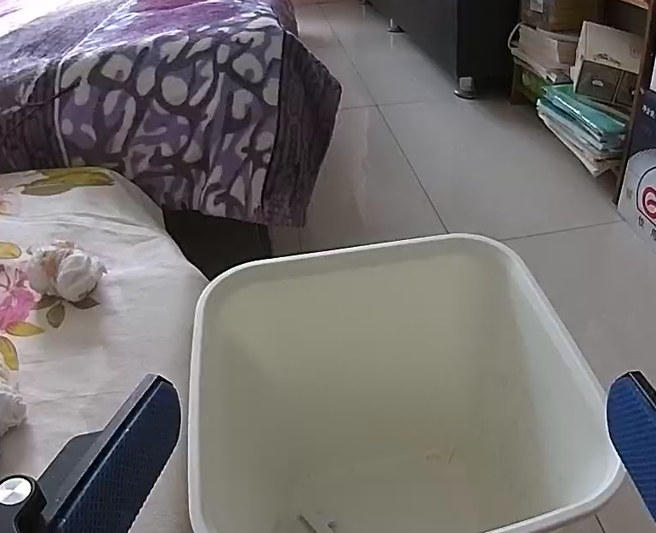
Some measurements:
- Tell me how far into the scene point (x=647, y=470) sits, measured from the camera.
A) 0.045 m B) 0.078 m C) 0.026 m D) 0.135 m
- B
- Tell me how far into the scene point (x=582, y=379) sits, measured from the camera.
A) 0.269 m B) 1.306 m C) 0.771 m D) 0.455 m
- A
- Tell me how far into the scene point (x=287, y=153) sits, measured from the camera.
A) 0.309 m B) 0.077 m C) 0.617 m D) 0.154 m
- C
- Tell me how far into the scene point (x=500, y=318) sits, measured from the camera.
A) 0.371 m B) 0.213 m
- A
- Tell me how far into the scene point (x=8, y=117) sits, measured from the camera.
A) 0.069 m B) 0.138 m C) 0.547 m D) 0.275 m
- C
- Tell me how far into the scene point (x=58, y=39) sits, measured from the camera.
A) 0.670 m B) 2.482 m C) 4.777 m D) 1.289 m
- A
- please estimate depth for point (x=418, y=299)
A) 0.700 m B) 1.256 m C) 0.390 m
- C
